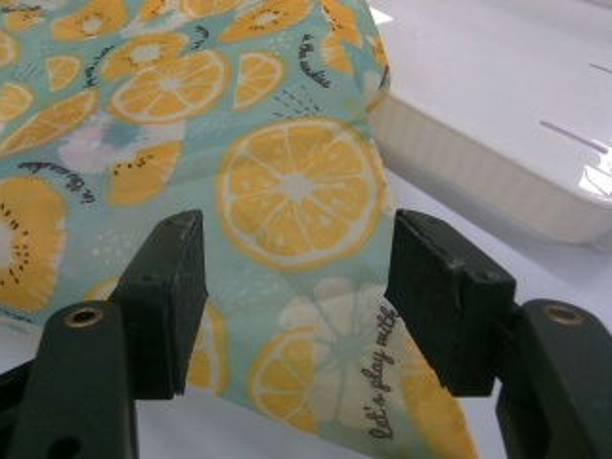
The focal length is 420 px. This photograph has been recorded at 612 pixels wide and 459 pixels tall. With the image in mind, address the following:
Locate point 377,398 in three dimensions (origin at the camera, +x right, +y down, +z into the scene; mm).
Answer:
(19, 45, 112)

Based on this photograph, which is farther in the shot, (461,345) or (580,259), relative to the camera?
(580,259)

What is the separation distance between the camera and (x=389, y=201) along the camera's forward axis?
0.428 ft

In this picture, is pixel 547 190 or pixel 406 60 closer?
pixel 547 190

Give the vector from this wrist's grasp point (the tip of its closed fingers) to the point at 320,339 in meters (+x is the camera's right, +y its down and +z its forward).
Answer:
(0.004, 0.024, 0.003)

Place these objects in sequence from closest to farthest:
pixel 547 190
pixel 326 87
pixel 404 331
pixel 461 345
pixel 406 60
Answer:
pixel 461 345
pixel 404 331
pixel 326 87
pixel 547 190
pixel 406 60

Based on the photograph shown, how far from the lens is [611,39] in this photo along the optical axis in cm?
28.0

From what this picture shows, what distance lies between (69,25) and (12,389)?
25.1cm

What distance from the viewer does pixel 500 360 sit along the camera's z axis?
7.3 centimetres

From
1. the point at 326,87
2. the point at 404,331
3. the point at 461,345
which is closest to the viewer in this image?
the point at 461,345

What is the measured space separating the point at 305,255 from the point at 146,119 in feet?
0.257

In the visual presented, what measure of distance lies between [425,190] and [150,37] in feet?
0.545

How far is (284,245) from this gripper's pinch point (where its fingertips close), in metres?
0.013

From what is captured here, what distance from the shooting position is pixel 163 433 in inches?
6.37

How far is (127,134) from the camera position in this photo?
0.142 meters

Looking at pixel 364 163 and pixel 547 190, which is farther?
pixel 547 190

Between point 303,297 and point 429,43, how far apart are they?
236mm

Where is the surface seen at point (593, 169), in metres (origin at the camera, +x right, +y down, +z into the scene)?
(0.147, -0.031, 0.224)

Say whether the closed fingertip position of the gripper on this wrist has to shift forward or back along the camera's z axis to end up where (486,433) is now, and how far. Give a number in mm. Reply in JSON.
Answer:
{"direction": "forward", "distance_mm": 49}

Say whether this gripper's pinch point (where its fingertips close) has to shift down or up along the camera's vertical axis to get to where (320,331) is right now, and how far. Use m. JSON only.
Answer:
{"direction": "down", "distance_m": 0.022}

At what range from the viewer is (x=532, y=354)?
6.4cm

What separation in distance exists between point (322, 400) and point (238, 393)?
24 mm

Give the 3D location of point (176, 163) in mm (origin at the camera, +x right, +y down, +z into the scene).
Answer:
(-42, -21, 131)

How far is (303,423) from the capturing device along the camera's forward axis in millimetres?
115

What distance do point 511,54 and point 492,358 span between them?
0.857 ft

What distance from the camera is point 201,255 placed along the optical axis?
92mm

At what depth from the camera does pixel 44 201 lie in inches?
4.88
